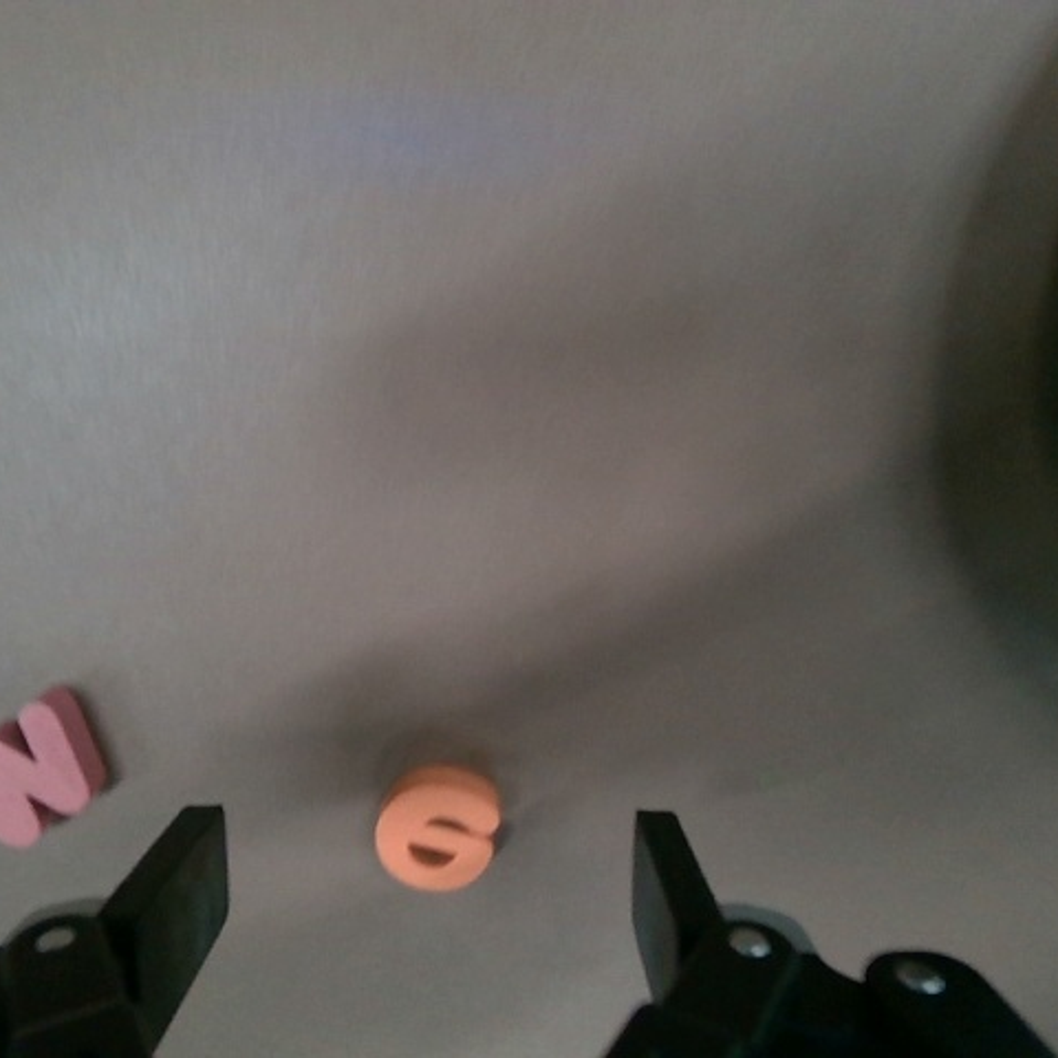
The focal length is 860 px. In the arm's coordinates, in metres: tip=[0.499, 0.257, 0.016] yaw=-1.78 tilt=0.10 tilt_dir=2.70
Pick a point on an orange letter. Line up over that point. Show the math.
Orange letter: at (439, 829)
Spot straight below the gripper: (442, 799)
Error right in the image ~ -0.001 m
Error up in the image ~ -0.007 m
Image right, in the arm's axes = (cos(yaw), sin(yaw)) = (cos(-1.78), sin(-1.78)) = (-0.208, -0.978)
Image up, in the arm's axes = (-sin(yaw), cos(yaw)) = (0.978, -0.208)
Move = error right * image right + error up * image up = -0.001 * (-0.208, -0.978) + (-0.007) * (0.978, -0.208) = (-0.007, 0.002) m
New position = tip + move = (0.499, 0.257) + (-0.007, 0.002) = (0.492, 0.259) m
Distance to move = sqrt((-0.007)**2 + 0.002**2) = 0.007 m
Lined up already (within 0.02 m)? 0.007 < 0.02, so yes
